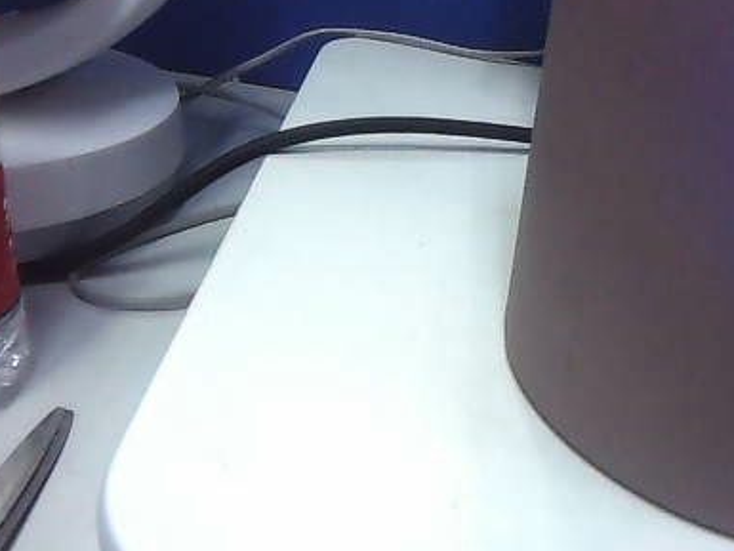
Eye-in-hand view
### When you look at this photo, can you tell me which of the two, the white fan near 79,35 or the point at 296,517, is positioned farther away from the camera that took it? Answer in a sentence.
The white fan near 79,35, it's more distant.

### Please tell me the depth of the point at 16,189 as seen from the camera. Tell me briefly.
37.4 centimetres or so.

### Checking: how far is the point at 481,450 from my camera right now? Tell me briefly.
Roughly 25.4 centimetres.

